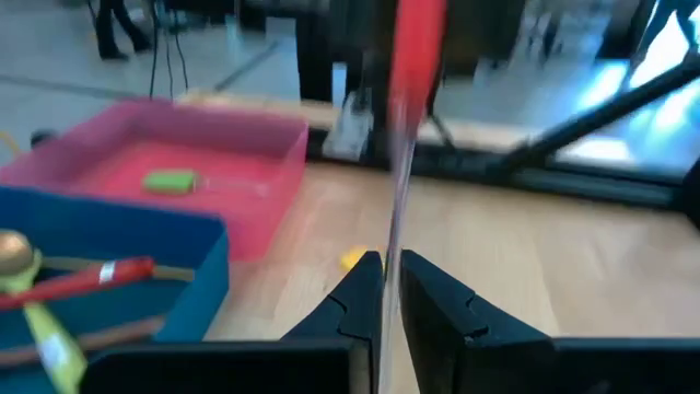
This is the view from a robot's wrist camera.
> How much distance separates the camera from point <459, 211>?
39.9 cm
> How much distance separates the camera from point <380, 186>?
42.9 cm
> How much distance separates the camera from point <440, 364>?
6.9 cm
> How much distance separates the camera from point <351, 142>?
46.7 cm
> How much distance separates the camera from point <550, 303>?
30.7 cm
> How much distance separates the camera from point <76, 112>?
239.4 cm
